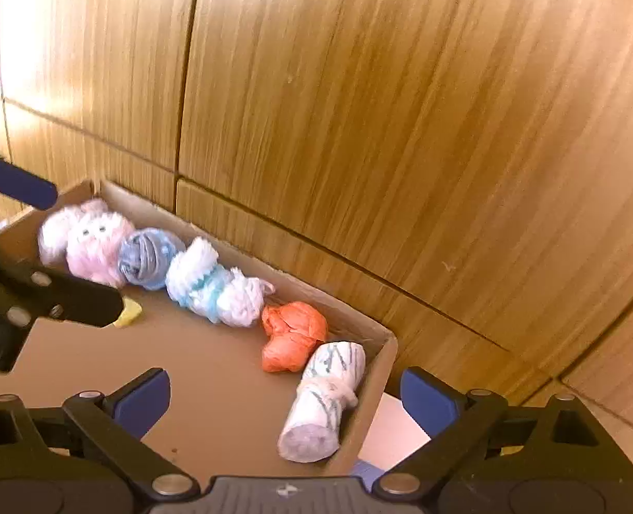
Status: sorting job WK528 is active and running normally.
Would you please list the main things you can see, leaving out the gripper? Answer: Open box, pink fuzzy item, grey-blue roll, white and light blue fuzzy item, orange bundle, white patterned roll, small yellow item, wood-look panels
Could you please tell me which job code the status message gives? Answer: WK528
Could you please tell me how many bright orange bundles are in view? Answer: One
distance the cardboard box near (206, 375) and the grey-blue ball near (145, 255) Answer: around 10.0 centimetres
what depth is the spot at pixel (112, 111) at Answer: around 28.8 centimetres
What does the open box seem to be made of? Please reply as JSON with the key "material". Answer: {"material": "cardboard"}
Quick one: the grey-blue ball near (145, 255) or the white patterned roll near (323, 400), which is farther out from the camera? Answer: the grey-blue ball
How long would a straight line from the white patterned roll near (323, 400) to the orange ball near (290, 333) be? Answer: around 6.1 centimetres
